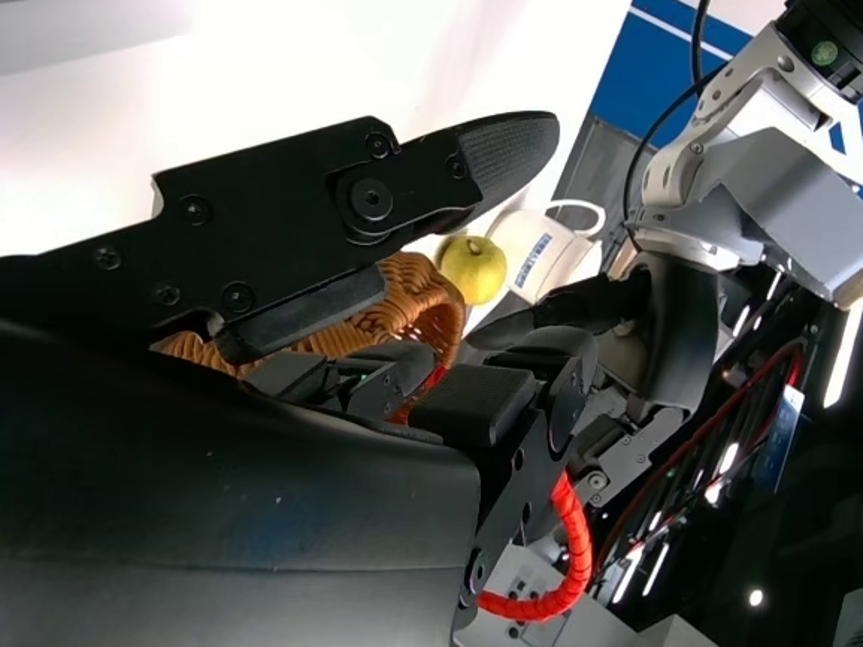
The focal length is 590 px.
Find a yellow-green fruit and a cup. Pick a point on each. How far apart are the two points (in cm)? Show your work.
Yellow-green fruit: pixel (472, 260), depth ≈ 48.4 cm
Cup: pixel (553, 256), depth ≈ 54.5 cm
Gap in the image plane ≈ 7.4 cm
Depth gap = 54.5 − 48.4 = 6.1 cm
Distance = √(gap in the image plane² + depth gap²) = √(7.4² + 6.1²) = 9.6 cm
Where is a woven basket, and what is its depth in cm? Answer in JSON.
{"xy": [423, 308], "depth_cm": 23.5}
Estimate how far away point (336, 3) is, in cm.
25.8
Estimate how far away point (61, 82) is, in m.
0.178
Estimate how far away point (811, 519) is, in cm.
368.9
